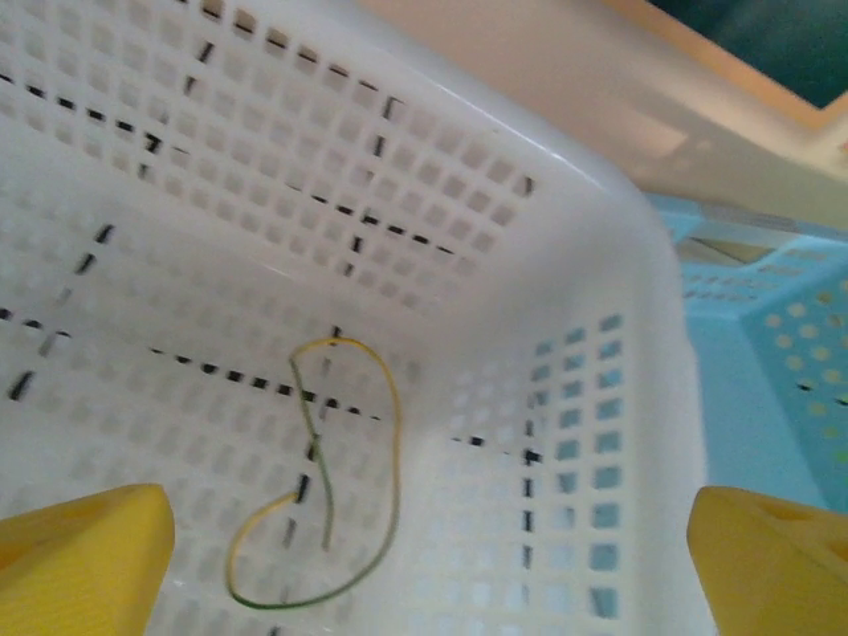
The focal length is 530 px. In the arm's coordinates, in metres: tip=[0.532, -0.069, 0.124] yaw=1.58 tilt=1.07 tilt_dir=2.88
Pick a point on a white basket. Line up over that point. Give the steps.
White basket: pixel (243, 182)
Going straight down, the gripper lands at: (290, 570)
Error right in the image: about -0.044 m
Error up in the image: about 0.133 m
Image right, in the arm's axes = (cos(yaw), sin(yaw)) = (cos(1.58), sin(1.58)) = (-0.009, 1.000)
Image up, in the arm's axes = (-sin(yaw), cos(yaw)) = (-1.000, -0.009)
Move = error right * image right + error up * image up = -0.044 * (-0.009, 1.000) + 0.133 * (-1.000, -0.009) = (-0.133, -0.045) m
New position = tip + move = (0.532, -0.069) + (-0.133, -0.045) = (0.399, -0.114) m
Distance to move = sqrt((-0.133)^2 + (-0.045)^2) = 0.140 m
Already lined up (within 0.02 m)? 0.140 >= 0.02, so no
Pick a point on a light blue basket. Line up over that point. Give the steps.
Light blue basket: pixel (766, 312)
Going straight down, the gripper lands at: (290, 570)
Error right in the image: about 0.287 m
Error up in the image: about 0.165 m
Image right, in the arm's axes = (cos(yaw), sin(yaw)) = (cos(1.58), sin(1.58)) = (-0.009, 1.000)
Image up, in the arm's axes = (-sin(yaw), cos(yaw)) = (-1.000, -0.009)
Move = error right * image right + error up * image up = 0.287 * (-0.009, 1.000) + 0.165 * (-1.000, -0.009) = (-0.168, 0.286) m
New position = tip + move = (0.532, -0.069) + (-0.168, 0.286) = (0.364, 0.217) m
Distance to move = sqrt((-0.168)^2 + 0.286^2) = 0.332 m
Already lined up (within 0.02 m)? 0.332 >= 0.02, so no
